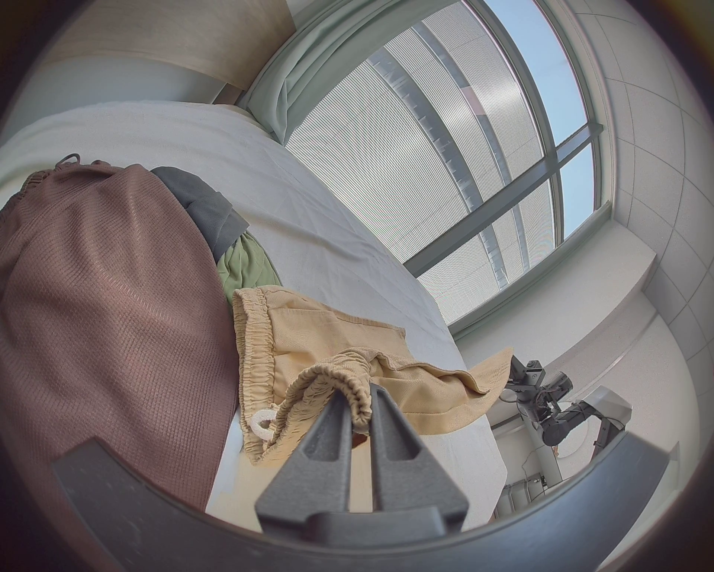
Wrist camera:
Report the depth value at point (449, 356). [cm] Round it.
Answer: 89
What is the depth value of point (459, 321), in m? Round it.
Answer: 1.97
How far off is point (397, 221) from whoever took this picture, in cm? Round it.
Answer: 133
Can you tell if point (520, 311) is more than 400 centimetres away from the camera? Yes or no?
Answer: no
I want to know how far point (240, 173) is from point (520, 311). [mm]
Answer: 2453
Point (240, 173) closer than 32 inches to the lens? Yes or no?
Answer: yes
